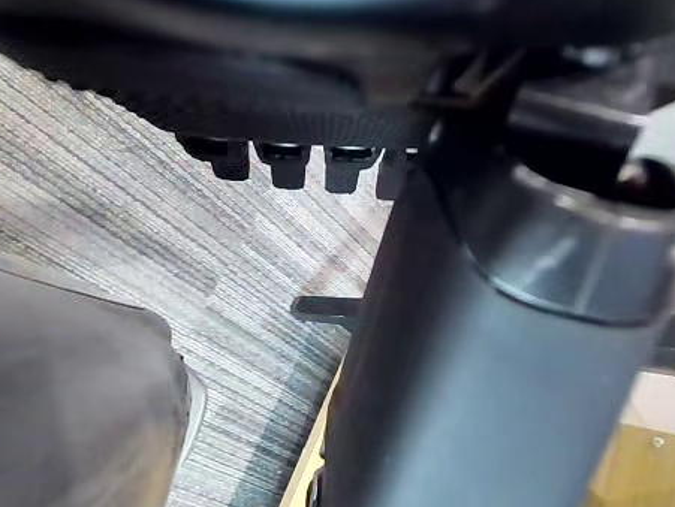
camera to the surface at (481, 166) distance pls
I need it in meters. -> 0.043 meters.
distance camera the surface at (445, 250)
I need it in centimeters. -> 4.4 centimeters.
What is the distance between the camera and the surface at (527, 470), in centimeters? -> 4.7 centimeters.
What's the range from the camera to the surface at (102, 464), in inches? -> 5.6 inches.
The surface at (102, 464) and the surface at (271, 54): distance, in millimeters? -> 147 millimeters.
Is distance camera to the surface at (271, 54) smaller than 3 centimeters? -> No.
